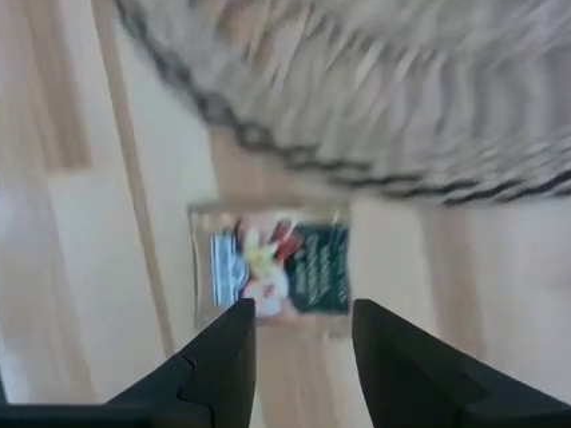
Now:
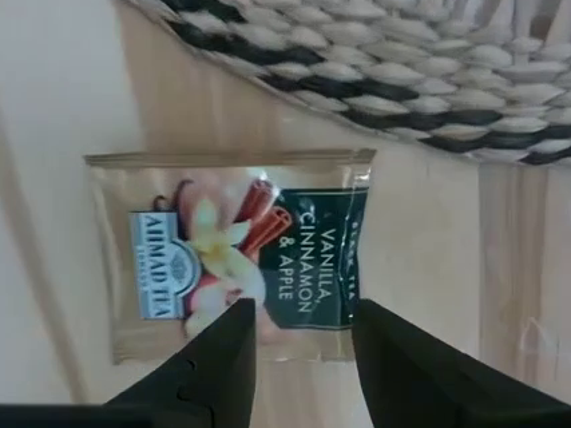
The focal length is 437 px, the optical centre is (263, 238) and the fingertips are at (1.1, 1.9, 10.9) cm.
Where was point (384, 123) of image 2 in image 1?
[353, 185]
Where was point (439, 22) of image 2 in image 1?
[380, 127]
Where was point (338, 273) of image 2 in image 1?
[332, 276]
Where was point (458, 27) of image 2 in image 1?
[392, 129]
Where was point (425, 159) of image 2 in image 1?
[382, 204]
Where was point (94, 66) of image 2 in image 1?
[194, 158]
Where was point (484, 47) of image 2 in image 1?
[408, 139]
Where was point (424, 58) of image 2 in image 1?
[373, 147]
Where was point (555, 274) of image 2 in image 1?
[483, 278]
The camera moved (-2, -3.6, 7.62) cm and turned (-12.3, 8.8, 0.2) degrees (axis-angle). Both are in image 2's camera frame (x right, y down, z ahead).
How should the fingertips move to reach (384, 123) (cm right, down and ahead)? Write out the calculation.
Match in image 1: (353, 185)
Lens distortion: small
With the camera's turn undone = (353, 185) rotated by (12.3, -8.8, -0.2) degrees = (287, 87)
Disparity in x = 287 - 384 = -97 px
Pixels from centre = 287 - 263 = 24 px
Depth = (focal length * move right - pixels from centre * move ahead) / disparity = (437 * (-2) - 24 * 7.62) / (-97) = (-874 - 182.88) / (-97) = -1056.88 / (-97) = 10.9 cm
Right of the camera = (x - centre x) * depth / focal length = (384 - 263) * 10.9 / 437 = 3.0 cm
Down from the camera = (y - centre y) * depth / focal length = (123 - 238) * 10.9 / 437 = -2.9 cm
Offset = (right, down, depth) - fingertips = (3.0, -2.9, 10.9) - (1.1, 1.9, 10.9) = (1.9, -4.8, 0.0) cm
Is that point where the fingertips would close? no
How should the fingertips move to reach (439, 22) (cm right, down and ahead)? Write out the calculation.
Match in image 1: (380, 127)
Lens distortion: small
With the camera's turn undone = (380, 127) rotated by (12.3, -8.8, -0.2) degrees = (316, 24)
Disparity in x = 316 - 439 = -123 px
Pixels from centre = 316 - 263 = 53 px
Depth = (focal length * move right - pixels from centre * move ahead) / disparity = (437 * (-2) - 53 * 7.62) / (-123) = (-874 - 403.86) / (-123) = -1277.86 / (-123) = 10.4 cm
Right of the camera = (x - centre x) * depth / focal length = (439 - 263) * 10.4 / 437 = 4.2 cm
Down from the camera = (y - centre y) * depth / focal length = (22 - 238) * 10.4 / 437 = -5.1 cm
Offset = (right, down, depth) - fingertips = (4.2, -5.1, 10.4) - (1.1, 1.9, 10.9) = (3.1, -7.0, -0.5) cm
Is that point where the fingertips would close? no
